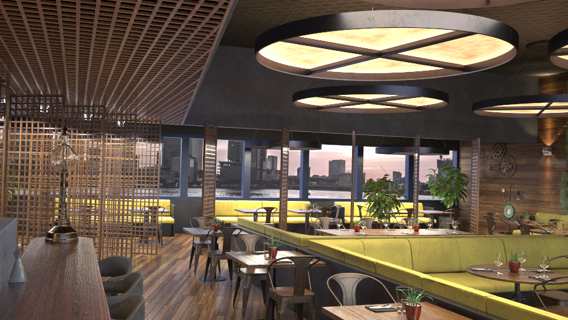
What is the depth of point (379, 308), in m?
3.983
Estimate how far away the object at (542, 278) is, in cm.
539.6
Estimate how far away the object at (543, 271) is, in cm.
581.9
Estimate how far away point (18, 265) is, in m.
2.929
